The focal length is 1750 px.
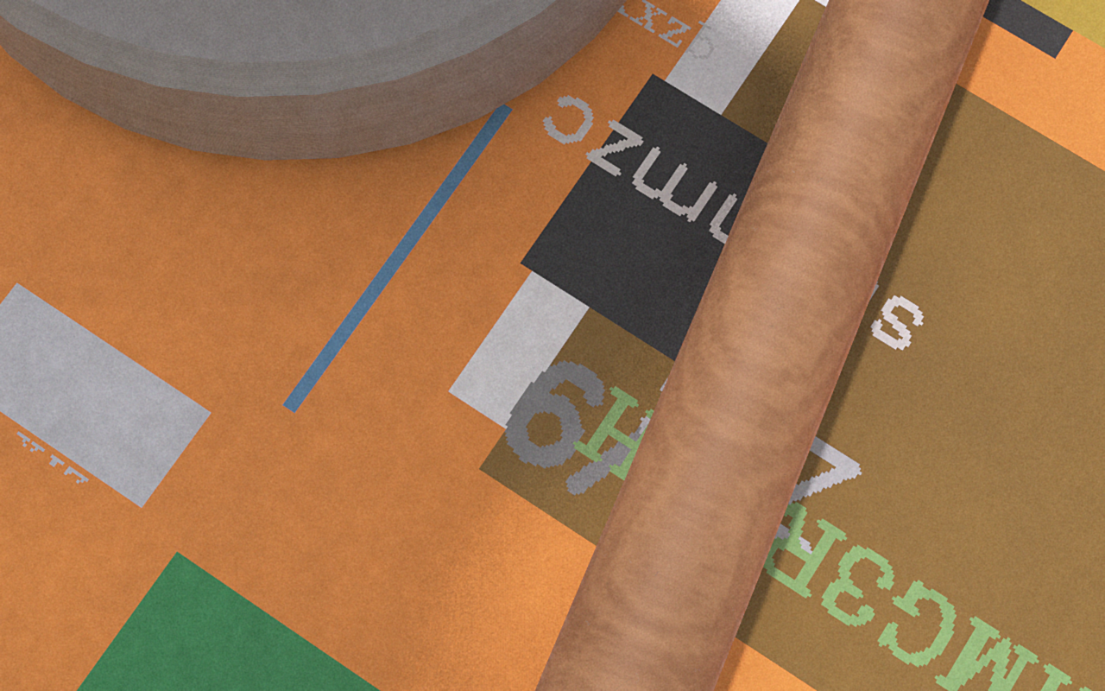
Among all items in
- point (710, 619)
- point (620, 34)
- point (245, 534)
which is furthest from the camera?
point (620, 34)

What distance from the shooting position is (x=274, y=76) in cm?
27.2

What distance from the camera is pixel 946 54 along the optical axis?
28.6 centimetres

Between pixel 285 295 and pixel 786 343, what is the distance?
86 millimetres

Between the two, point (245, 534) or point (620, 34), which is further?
point (620, 34)

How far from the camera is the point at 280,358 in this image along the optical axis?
0.294 m

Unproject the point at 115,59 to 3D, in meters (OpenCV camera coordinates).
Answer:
(-0.068, -0.045, 0.273)

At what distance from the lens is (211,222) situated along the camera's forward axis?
11.84 inches

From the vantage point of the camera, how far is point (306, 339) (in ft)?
0.969

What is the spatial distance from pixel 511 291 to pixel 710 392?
46 mm

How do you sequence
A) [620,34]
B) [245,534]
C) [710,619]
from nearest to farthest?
[710,619] < [245,534] < [620,34]

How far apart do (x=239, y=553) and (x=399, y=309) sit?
48 millimetres

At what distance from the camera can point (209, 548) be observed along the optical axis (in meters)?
0.286

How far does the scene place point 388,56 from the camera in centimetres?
27.2

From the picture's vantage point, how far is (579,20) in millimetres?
293

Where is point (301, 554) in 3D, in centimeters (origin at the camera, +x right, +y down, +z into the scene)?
(-4.1, 3.4, 28.6)

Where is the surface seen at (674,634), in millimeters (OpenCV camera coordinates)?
(18, 42, 257)

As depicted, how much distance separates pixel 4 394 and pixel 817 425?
134 mm

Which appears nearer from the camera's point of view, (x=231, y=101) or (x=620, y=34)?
(x=231, y=101)

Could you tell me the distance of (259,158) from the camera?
0.981 ft

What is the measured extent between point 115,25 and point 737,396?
11.2cm
